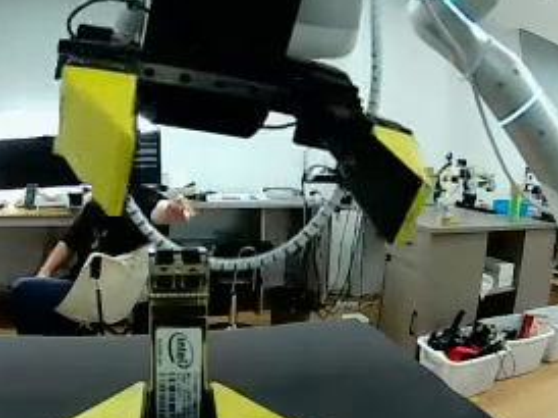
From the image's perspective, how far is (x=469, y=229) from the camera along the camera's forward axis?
1926 millimetres

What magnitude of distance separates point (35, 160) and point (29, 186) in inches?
7.64

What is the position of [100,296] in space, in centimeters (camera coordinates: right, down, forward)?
(-67.3, 33.8, 151.2)

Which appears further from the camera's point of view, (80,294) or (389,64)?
(389,64)

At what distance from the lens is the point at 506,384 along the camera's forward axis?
179.5 cm

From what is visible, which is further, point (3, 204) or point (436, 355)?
point (3, 204)

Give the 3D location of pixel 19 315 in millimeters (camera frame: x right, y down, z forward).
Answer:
(-1071, 450, 1517)

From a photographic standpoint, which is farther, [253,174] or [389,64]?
[389,64]

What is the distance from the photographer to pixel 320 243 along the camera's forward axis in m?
2.760

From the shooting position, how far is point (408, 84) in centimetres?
324.6

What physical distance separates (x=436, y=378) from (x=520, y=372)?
178.4cm

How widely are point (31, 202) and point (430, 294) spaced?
7.579 feet

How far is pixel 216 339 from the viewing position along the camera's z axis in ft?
2.043

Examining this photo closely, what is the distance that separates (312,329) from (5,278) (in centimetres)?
261.9

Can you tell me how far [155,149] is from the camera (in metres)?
2.602

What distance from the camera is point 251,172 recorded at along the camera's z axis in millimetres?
2955

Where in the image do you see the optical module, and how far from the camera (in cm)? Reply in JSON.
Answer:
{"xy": [180, 359], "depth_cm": 10.0}

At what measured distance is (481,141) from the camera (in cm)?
336.4
